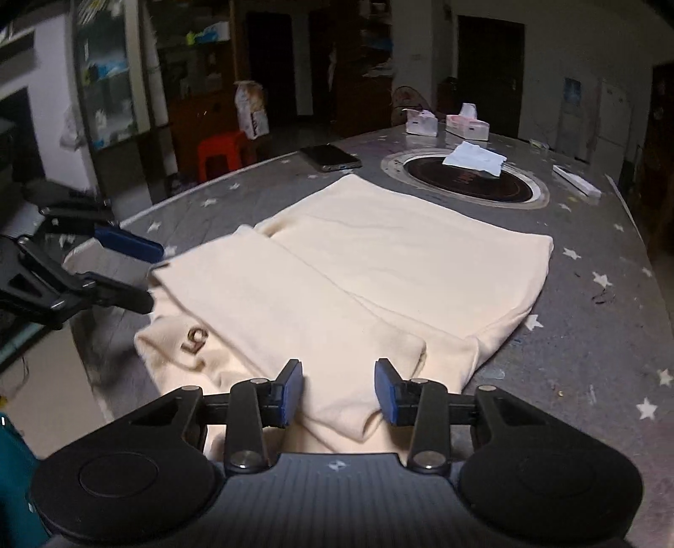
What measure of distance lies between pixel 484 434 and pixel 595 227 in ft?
1.546

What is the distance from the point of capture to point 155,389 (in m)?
0.175

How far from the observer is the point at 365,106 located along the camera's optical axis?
3.452m

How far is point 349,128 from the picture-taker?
360.5 cm

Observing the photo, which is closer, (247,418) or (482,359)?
(247,418)

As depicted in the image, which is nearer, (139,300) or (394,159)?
(139,300)

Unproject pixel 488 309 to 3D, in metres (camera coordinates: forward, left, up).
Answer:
(0.212, -0.112, -0.013)

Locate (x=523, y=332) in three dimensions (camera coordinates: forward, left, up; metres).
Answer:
(0.202, -0.139, -0.030)

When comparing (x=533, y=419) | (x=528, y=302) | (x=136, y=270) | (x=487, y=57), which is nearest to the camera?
(x=533, y=419)

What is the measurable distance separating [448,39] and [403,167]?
15.104 feet

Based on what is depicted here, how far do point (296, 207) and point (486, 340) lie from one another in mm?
254

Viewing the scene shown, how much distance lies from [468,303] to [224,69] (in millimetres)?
2612

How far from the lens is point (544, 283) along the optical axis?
0.245 metres

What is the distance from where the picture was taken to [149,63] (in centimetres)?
121.3

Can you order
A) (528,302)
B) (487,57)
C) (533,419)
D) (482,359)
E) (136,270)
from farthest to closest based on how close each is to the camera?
1. (487,57)
2. (136,270)
3. (528,302)
4. (482,359)
5. (533,419)

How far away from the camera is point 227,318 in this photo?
19.6 centimetres

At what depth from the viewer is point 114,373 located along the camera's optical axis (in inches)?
7.12

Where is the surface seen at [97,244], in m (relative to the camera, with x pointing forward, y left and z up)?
(0.343, 0.339, 0.067)

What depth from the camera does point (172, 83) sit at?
159.9cm

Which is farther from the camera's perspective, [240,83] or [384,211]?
[240,83]

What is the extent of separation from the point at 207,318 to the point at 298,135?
4.194 m

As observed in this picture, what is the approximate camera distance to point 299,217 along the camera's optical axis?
1.068 ft

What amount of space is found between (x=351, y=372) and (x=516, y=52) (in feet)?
16.774
